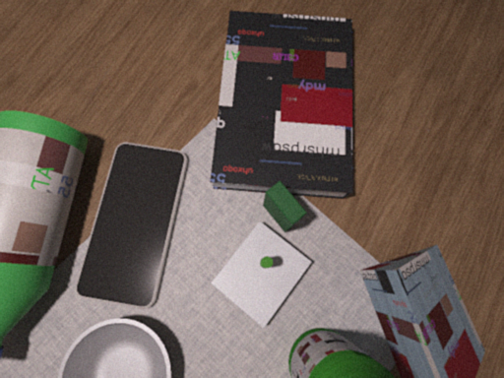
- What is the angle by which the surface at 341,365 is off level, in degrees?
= 60
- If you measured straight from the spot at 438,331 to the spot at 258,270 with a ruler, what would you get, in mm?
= 137
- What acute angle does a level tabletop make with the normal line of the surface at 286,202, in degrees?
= 90
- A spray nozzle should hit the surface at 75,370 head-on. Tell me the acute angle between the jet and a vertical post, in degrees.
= 60
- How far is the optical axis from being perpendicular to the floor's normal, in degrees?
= 75
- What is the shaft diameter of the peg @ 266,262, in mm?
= 9
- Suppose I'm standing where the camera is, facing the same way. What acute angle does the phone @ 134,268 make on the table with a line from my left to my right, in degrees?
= 81
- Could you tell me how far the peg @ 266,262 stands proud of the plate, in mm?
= 33
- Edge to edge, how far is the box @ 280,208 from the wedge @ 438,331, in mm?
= 70
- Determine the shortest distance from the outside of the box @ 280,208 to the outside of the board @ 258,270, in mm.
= 8
